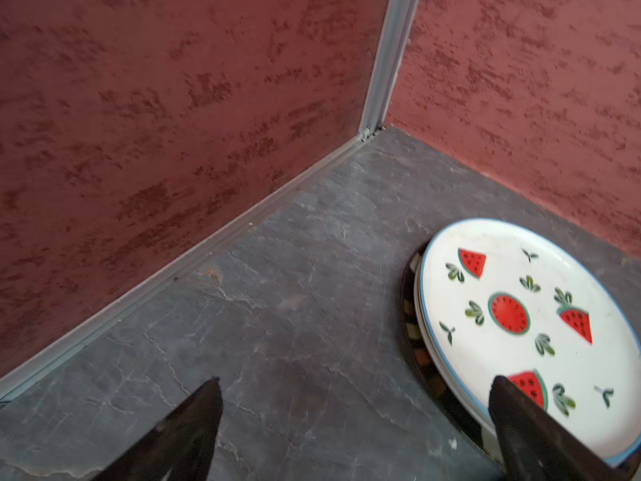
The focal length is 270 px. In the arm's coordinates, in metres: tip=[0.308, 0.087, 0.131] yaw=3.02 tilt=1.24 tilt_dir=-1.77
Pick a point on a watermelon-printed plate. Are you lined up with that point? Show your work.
Watermelon-printed plate: at (515, 353)
Spot straight below the gripper: (313, 449)
Error right in the picture ~ 0.162 m
Error up in the picture ~ 0.063 m
Picture right, in the arm's axes = (cos(yaw), sin(yaw)) = (cos(3.02), sin(3.02)) = (-0.993, 0.121)
Picture up, in the arm's axes = (-sin(yaw), cos(yaw)) = (-0.121, -0.993)
Move = error right * picture right + error up * picture up = 0.162 * (-0.993, 0.121) + 0.063 * (-0.121, -0.993) = (-0.168, -0.043) m
Goal = tip + move = (0.308, 0.087) + (-0.168, -0.043) = (0.140, 0.044) m
Length of the move = sqrt((-0.168)**2 + (-0.043)**2) = 0.173 m
Lined up (within 0.02 m)? 0.173 >= 0.02, so no
